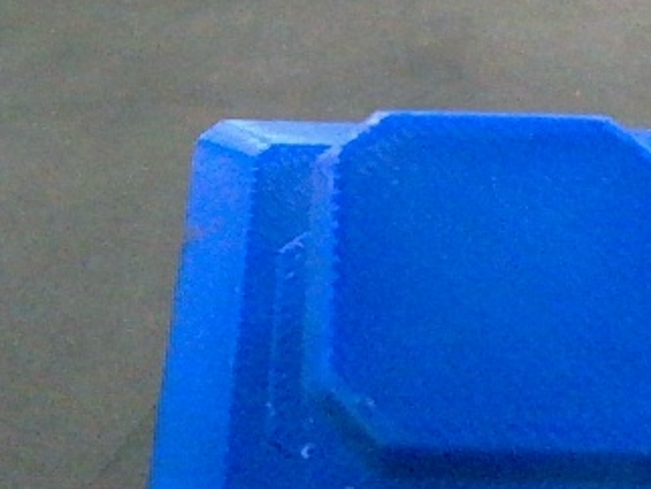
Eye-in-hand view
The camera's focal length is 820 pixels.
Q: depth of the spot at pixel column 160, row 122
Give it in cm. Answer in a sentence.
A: The spot at pixel column 160, row 122 is at a depth of 63.4 cm.
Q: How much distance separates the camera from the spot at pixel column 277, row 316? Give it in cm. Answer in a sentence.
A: Measured from the camera, the spot at pixel column 277, row 316 is 6.6 cm away.
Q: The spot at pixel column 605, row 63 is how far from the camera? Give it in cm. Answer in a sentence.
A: The distance between the lens and the spot at pixel column 605, row 63 is 76.0 cm.
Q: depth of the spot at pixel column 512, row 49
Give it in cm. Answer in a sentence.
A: The estimated depth of the spot at pixel column 512, row 49 from the camera is 78.3 cm.
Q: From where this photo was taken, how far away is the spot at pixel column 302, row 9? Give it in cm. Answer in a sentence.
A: Measured from the camera, the spot at pixel column 302, row 9 is 86.2 cm away.
